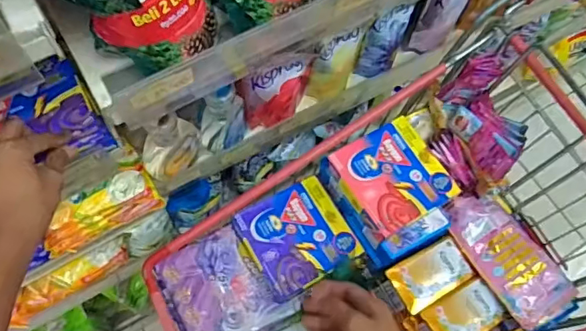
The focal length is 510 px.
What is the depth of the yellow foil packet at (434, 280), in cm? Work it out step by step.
Opposite edges: (398, 294), (462, 254)
True span ≈ 10.1 cm
Span in the image = √((462 − 398)² + (294 − 254)²) = 75 px
Distance from the camera = focal length × true span / span in the image = 510 × 10.1 / 75 = 68.7 cm
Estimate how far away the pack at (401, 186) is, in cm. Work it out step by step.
Opposite edges: (352, 207), (437, 158)
True span ≈ 13.6 cm
Span in the image = √((437 − 352)² + (207 − 158)²) = 98 px
Distance from the camera = focal length × true span / span in the image = 510 × 13.6 / 98 = 70.8 cm
